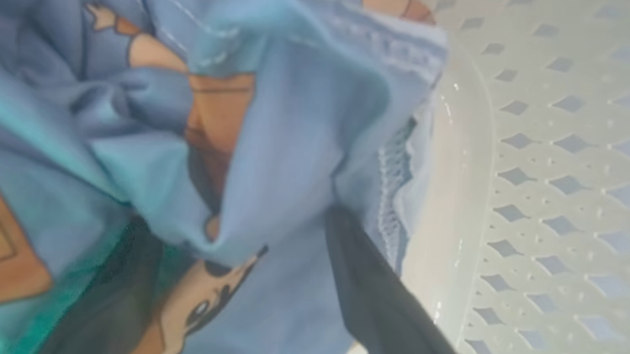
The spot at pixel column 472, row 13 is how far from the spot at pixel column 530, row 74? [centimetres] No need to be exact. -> 3
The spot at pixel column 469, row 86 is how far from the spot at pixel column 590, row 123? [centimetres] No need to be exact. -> 4
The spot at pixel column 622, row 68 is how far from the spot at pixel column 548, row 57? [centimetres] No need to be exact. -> 2
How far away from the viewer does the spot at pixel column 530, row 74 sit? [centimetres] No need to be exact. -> 14
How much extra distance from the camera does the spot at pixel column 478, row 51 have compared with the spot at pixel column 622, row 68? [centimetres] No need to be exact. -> 3
